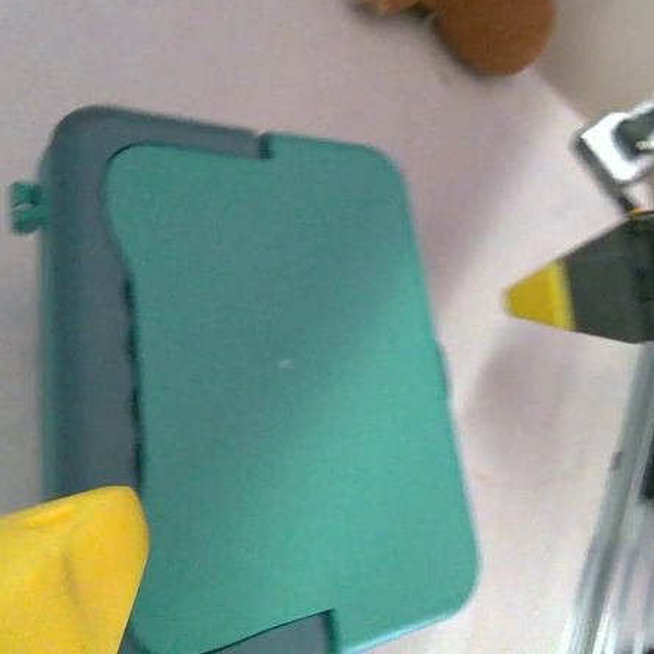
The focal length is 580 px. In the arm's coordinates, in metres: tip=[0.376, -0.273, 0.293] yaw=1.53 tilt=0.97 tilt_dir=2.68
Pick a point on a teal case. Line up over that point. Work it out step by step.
Teal case: pixel (293, 454)
Going straight down, the gripper lands at: (227, 534)
Error right in the image ≈ 0.020 m
Error up in the image ≈ 0.027 m
Image right, in the arm's axes = (cos(yaw), sin(yaw)) = (cos(1.53), sin(1.53)) = (0.041, 0.999)
Image up, in the arm's axes = (-sin(yaw), cos(yaw)) = (-0.999, 0.041)
Move = error right × image right + error up × image up = 0.020 × (0.041, 0.999) + 0.027 × (-0.999, 0.041) = (-0.026, 0.021) m
Goal = tip + move = (0.376, -0.273) + (-0.026, 0.021) = (0.350, -0.252) m
Distance to move = √((-0.026)² + 0.021²) = 0.033 m
Lined up before the move (within 0.02 m)? 0.033 ≥ 0.02, so no
